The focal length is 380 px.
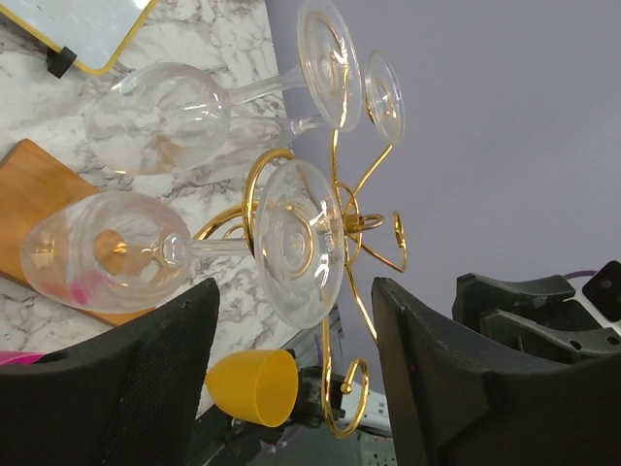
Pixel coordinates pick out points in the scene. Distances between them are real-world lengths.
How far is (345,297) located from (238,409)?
0.525m

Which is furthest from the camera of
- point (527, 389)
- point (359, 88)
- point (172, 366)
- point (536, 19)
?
point (536, 19)

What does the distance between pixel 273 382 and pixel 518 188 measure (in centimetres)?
54.9

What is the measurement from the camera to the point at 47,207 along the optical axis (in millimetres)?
370

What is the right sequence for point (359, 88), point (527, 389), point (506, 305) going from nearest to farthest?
point (527, 389)
point (359, 88)
point (506, 305)

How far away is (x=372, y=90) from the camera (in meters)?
0.272

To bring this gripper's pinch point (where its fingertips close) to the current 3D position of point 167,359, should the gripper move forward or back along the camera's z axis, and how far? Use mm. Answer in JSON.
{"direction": "back", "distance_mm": 55}

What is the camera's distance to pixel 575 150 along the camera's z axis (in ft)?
2.065

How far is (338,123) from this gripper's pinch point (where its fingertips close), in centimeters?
9.5

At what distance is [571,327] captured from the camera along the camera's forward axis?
302 millimetres

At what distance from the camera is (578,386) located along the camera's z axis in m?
0.041

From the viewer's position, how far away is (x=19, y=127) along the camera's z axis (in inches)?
14.69

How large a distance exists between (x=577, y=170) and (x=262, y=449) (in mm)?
715

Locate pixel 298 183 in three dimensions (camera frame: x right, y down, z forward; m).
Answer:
(-0.007, -0.023, 0.162)

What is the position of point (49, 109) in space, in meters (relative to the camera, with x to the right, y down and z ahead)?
(-0.281, -0.137, 0.399)

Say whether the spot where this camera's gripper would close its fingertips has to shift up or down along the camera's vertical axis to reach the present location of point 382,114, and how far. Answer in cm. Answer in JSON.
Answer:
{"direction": "up", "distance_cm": 11.2}

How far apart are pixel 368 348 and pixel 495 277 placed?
34.1 cm

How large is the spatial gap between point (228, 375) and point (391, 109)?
325 mm

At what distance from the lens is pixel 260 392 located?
0.415 metres

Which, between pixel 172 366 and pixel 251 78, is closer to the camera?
pixel 172 366

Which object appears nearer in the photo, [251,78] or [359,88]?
[359,88]

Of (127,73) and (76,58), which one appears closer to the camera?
(76,58)

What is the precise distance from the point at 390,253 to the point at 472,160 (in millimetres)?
250

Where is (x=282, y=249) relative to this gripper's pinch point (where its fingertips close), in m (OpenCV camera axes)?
(-0.005, -0.014, 0.003)

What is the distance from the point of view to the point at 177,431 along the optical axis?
0.101 m

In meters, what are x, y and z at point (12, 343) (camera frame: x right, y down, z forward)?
(-0.282, 0.098, 0.351)

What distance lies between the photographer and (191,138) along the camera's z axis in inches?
9.57
